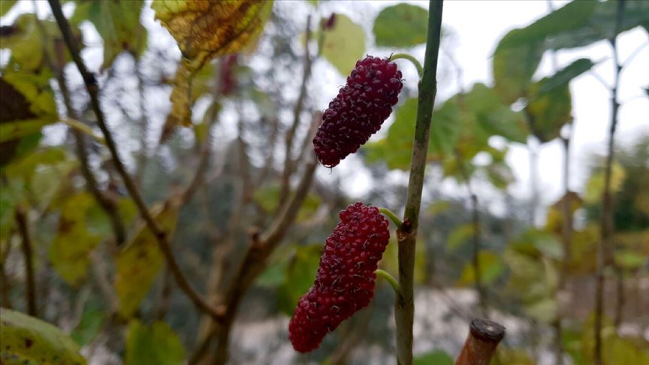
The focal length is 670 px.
What's the depth of the green stem located at 83,129 in this frame?

0.284 metres or so.

How far back from the lens is the green leaf located at 142,260?

0.306 metres from the camera.

Please estimate how far the green leaf located at 142,260 lies from the green stem located at 83,129.

Around 0.065 metres, point to point.

